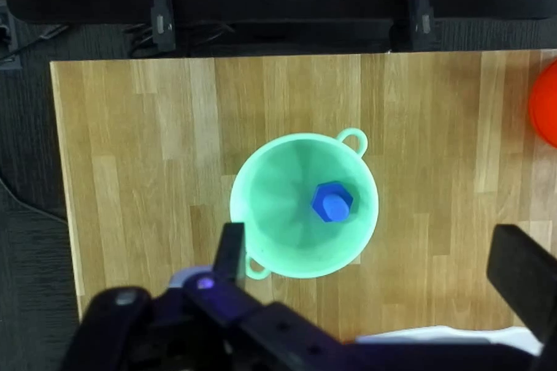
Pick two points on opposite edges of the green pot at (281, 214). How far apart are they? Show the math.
Physical size ~ 15.7 cm
Edge pixels: (230, 213), (378, 198)
Size in the image = sqrt((378 - 230)**2 + (213 - 198)**2) = 149 px
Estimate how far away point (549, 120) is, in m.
0.478
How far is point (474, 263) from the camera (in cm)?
54.3
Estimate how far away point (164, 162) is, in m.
0.518
